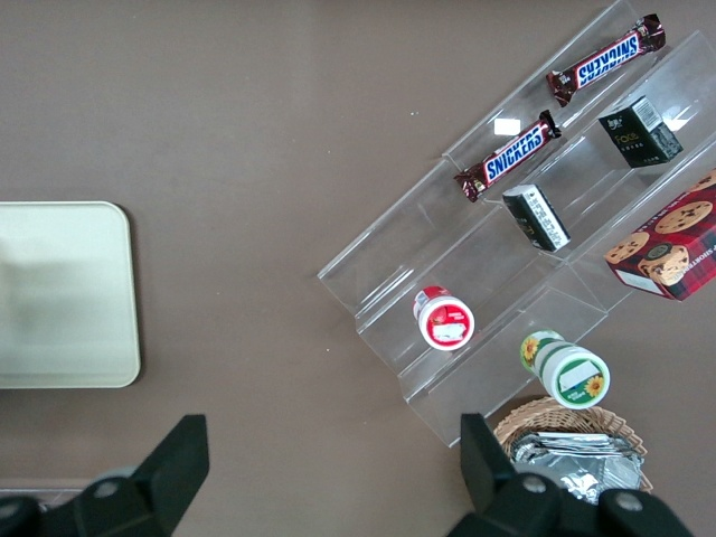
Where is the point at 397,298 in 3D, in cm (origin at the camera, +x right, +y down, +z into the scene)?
(4.3, 4.3, 58.6)

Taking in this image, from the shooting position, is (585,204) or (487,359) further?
(585,204)

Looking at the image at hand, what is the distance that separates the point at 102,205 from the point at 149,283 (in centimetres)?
11.7

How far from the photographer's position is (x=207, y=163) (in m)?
0.577

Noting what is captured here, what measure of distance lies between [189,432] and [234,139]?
50.6cm

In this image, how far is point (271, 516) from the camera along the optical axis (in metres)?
0.652

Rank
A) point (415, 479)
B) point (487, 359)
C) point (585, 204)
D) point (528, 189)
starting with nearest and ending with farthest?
1. point (528, 189)
2. point (487, 359)
3. point (585, 204)
4. point (415, 479)

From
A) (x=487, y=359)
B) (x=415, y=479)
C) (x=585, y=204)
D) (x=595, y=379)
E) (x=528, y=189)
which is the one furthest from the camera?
(x=415, y=479)

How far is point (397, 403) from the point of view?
62.2cm

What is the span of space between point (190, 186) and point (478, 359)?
426 mm

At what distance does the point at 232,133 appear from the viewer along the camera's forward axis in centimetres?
57.1

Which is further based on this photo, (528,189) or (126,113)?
(126,113)

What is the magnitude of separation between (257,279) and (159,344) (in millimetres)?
165

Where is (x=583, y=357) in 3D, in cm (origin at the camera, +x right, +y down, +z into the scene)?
(18.2, 7.7, 37.1)

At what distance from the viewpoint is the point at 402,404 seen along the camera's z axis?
62.1 cm

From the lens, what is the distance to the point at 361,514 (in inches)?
25.58

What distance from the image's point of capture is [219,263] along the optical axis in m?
0.597

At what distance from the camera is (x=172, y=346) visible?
0.614m

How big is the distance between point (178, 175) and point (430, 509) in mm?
585

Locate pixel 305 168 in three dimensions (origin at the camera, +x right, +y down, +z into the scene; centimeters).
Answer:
(-7.7, -12.6, 57.7)

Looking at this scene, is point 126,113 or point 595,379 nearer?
point 595,379

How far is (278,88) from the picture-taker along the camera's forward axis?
0.563 m

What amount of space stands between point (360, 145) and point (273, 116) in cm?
11.7
